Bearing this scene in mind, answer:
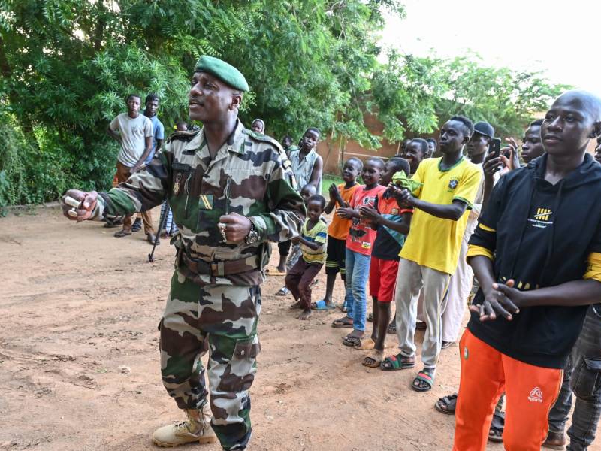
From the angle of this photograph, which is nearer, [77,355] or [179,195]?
[179,195]

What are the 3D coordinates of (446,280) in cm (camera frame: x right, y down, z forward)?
(115, 44, 391)

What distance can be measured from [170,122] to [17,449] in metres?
9.14

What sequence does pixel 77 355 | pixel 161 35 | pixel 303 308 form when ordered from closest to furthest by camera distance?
pixel 77 355 → pixel 303 308 → pixel 161 35

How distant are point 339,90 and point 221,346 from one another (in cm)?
1239

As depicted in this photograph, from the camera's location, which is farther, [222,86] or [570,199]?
[222,86]

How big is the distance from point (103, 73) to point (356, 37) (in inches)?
333

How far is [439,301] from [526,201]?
1.80m

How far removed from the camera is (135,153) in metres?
8.18

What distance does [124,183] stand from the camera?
9.14 ft

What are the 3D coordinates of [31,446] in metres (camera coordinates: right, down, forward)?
(-1.58, 1.30, 2.85)

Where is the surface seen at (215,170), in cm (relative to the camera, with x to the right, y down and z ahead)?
(-46, -30, 268)

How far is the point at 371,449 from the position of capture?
3.21 meters

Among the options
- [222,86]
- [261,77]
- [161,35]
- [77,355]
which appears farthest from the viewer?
[261,77]

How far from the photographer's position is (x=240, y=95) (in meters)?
2.80

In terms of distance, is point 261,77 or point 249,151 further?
point 261,77

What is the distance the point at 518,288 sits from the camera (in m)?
2.26

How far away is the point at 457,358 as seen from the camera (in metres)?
4.89

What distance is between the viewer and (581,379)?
293cm

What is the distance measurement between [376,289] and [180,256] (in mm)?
2447

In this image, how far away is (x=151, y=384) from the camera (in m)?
3.70

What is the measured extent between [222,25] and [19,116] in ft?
14.8

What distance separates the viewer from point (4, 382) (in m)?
3.49
